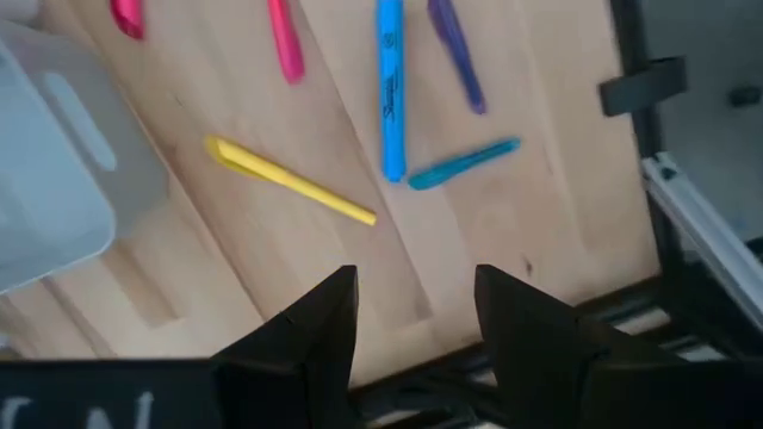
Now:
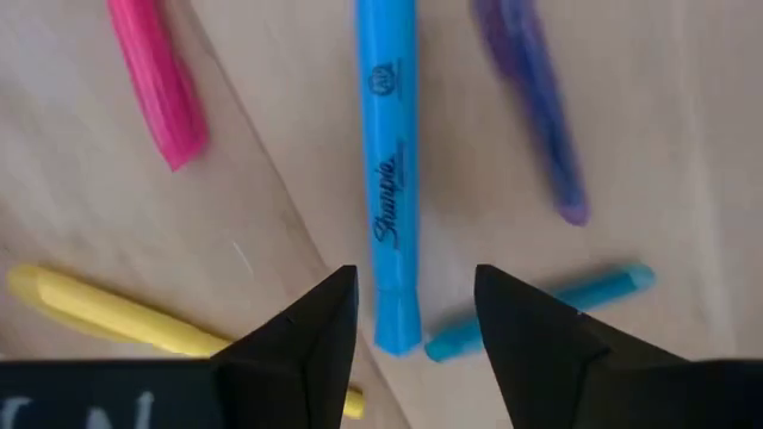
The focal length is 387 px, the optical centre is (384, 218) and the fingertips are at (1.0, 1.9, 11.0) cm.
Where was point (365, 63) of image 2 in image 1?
[379, 33]
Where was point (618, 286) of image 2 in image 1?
[503, 146]
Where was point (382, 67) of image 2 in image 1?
[387, 34]
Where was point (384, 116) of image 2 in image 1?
[388, 57]
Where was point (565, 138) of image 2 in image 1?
[470, 67]
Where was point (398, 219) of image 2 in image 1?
[395, 106]
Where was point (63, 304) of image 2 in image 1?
[230, 154]
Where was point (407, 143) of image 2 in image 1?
[399, 68]
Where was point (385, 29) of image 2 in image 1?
[389, 18]
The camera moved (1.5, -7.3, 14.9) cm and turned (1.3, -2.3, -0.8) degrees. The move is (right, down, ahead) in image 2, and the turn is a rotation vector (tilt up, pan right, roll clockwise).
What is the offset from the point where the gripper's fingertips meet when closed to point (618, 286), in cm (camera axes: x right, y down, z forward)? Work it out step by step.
In image 1: (503, 146)
Lens distortion: small
Without the rotation = (503, 146) rotated by (-1.3, 2.3, 0.8) degrees = (521, 156)
Parallax in y = 156 − 286 = -130 px
Pixels from centre = 156 − 218 = -62 px
Depth = (focal length × move down − pixels from centre × move ahead) ÷ parallax = (387 × (-7.3) − (-62) × 14.9) ÷ (-130) = (-2825.1 − (-923.8)) ÷ (-130) = -1901.3 ÷ (-130) = 14.6 cm
Right of the camera = (x − centre x) × depth ÷ focal length = (618 − 384) × 14.6 ÷ 387 = 8.8 cm
Down from the camera = (y − centre y) × depth ÷ focal length = (286 − 218) × 14.6 ÷ 387 = 2.6 cm
Offset = (right, down, depth) − fingertips = (8.8, 2.6, 14.6) − (1.0, 1.9, 11.0) = (7.8, 0.7, 3.6) cm
Between the fingers? no
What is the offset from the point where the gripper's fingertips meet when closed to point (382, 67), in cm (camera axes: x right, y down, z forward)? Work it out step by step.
In image 1: (387, 34)
Lens distortion: small
Without the rotation = (387, 34) rotated by (-1.3, 2.3, 0.8) degrees = (405, 45)
Parallax in x = 405 − 382 = 23 px
Pixels from centre = 405 − 384 = 21 px
Depth = (focal length × move right − pixels from centre × move ahead) ÷ parallax = (387 × 1.5 − 21 × 14.9) ÷ 23 = (580.5 − 312.9) ÷ 23 = 267.6 ÷ 23 = 11.6 cm
Right of the camera = (x − centre x) × depth ÷ focal length = (382 − 384) × 11.6 ÷ 387 = -0.1 cm
Down from the camera = (y − centre y) × depth ÷ focal length = (67 − 218) × 11.6 ÷ 387 = -4.5 cm
Offset = (right, down, depth) − fingertips = (-0.1, -4.5, 11.6) − (1.0, 1.9, 11.0) = (-1.1, -6.4, 0.6) cm
Between the fingers? no
